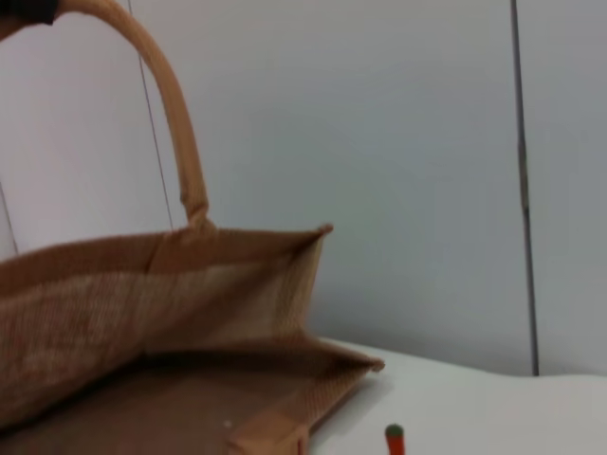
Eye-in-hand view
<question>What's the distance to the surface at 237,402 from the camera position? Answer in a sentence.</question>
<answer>The picture puts the surface at 237,402 at a depth of 421 mm.</answer>
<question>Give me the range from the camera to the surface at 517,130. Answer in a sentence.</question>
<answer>Looking through the camera, the surface at 517,130 is about 366 mm away.</answer>
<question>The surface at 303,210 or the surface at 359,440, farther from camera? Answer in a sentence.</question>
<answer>Of the surface at 303,210 and the surface at 359,440, the one sitting further away is the surface at 303,210.</answer>
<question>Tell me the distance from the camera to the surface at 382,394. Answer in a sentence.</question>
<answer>Relative to the camera, the surface at 382,394 sits at a depth of 398 mm.</answer>
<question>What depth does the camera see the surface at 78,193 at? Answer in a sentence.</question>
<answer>Seen from the camera, the surface at 78,193 lies at a depth of 798 mm.</answer>
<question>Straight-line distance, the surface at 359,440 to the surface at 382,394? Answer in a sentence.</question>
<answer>distance from the surface at 359,440 to the surface at 382,394 is roughly 55 mm</answer>
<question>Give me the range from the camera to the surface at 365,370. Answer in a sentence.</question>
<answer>The surface at 365,370 lies at roughly 408 mm from the camera.</answer>
